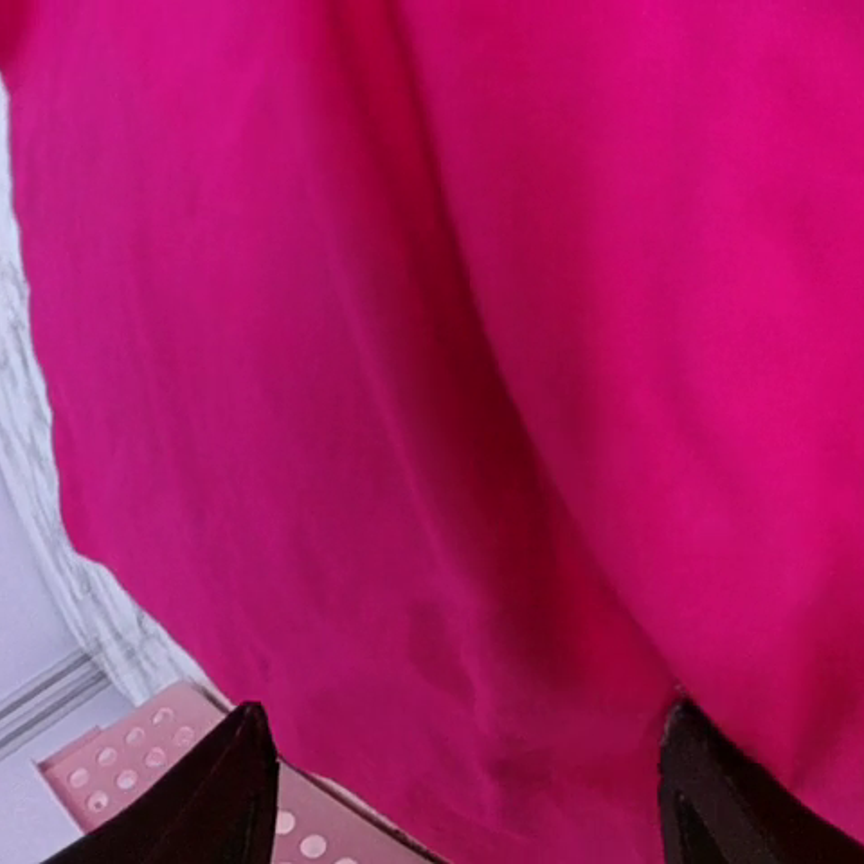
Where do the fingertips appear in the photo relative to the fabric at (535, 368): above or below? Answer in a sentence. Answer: In the photo, the fingertips are below the fabric at (535, 368).
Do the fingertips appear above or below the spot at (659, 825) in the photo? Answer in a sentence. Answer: In the photo, the fingertips are above the spot at (659, 825).
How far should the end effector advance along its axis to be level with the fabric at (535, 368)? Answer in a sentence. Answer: The forward offset of the fabric at (535, 368) from the gripper's fingertips along the gripper's axis is 13 mm.
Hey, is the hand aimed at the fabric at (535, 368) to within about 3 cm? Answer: No
